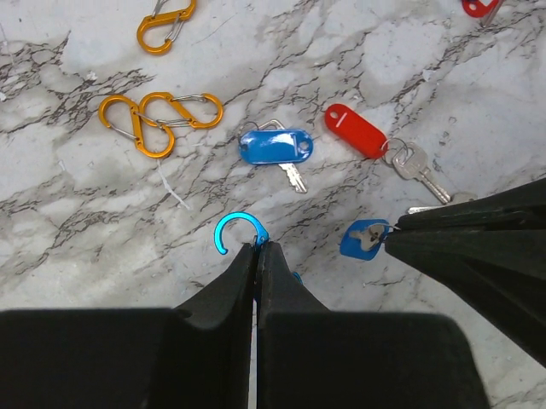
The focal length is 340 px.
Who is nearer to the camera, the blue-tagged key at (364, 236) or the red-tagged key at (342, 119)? The blue-tagged key
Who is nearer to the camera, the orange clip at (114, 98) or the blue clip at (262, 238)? The blue clip
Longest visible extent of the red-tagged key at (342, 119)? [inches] 1.9 inches
